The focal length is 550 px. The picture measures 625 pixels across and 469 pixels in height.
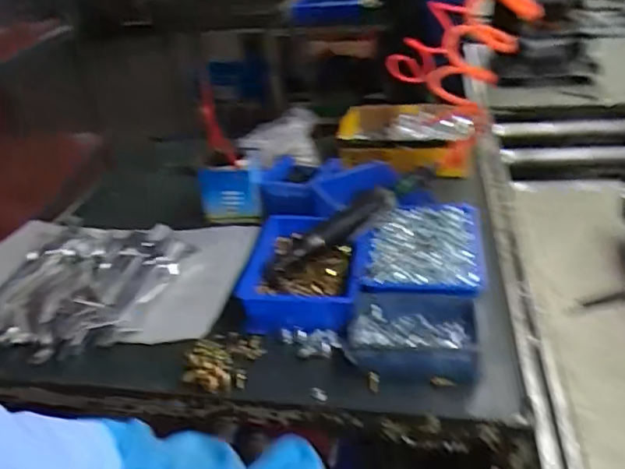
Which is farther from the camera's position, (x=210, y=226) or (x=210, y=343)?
(x=210, y=226)

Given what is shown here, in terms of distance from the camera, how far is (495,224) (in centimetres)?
90.4

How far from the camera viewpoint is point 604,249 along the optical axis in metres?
0.793

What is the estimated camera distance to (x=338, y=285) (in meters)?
0.755

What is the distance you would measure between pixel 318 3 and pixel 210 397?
7.662ft

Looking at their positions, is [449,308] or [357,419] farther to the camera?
[449,308]

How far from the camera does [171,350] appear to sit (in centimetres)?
69.0

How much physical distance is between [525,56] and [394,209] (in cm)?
94.0

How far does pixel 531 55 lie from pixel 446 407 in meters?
1.258

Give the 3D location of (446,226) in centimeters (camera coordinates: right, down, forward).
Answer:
(18.7, -1.1, 76.6)

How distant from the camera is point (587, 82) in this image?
143.8 centimetres

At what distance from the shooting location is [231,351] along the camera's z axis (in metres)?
0.674

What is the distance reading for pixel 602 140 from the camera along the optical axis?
118.7 centimetres

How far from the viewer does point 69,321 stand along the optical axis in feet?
2.380

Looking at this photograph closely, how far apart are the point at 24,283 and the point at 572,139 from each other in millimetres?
1118

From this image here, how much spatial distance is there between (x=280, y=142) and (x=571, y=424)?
77.1 centimetres

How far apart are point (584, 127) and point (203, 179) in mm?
885

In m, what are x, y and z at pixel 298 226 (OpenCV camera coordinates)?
(-0.022, -0.012, 0.824)

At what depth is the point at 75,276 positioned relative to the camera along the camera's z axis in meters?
0.819

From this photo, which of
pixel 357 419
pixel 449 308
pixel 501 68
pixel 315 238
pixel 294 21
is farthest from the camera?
pixel 294 21

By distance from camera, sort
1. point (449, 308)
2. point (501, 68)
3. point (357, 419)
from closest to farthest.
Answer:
point (357, 419) < point (449, 308) < point (501, 68)

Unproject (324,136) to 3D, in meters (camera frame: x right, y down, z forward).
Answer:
(0.025, -0.204, 1.139)

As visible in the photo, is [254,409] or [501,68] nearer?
[254,409]
